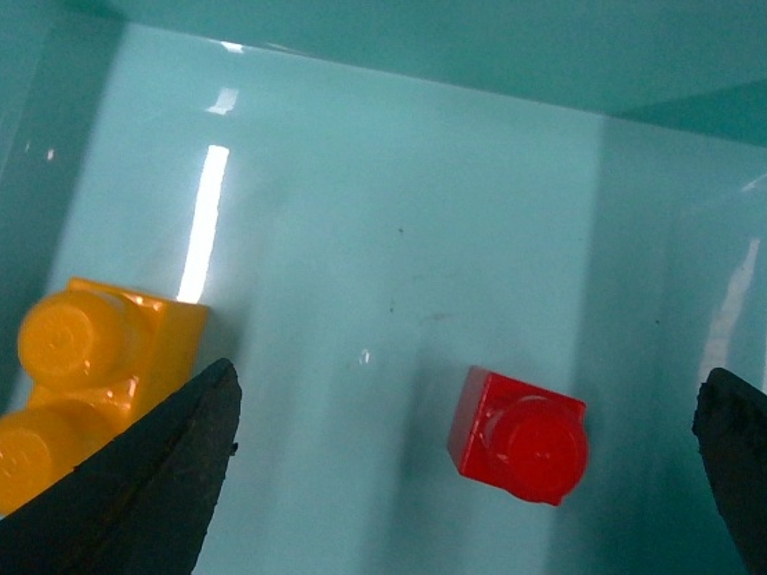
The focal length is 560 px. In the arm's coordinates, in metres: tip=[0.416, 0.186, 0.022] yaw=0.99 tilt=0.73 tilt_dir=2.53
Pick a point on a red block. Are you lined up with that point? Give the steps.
Red block: pixel (521, 436)
Spot straight below the gripper: (432, 377)
Offset right in the image ≈ 0.020 m
Offset up in the image ≈ -0.013 m
Image right, in the arm's axes = (cos(yaw), sin(yaw)) = (cos(0.99), sin(0.99)) = (0.549, 0.836)
Image up, in the arm's axes = (-sin(yaw), cos(yaw)) = (-0.836, 0.549)
Move = offset right × image right + offset up × image up = 0.020 × (0.549, 0.836) + (-0.013) × (-0.836, 0.549) = (0.022, 0.010) m
Goal = tip + move = (0.416, 0.186) + (0.022, 0.010) = (0.438, 0.196) m
Distance to move = √(0.022² + 0.010²) = 0.024 m
Lined up (within 0.02 m)? 0.024 ≥ 0.02, so no
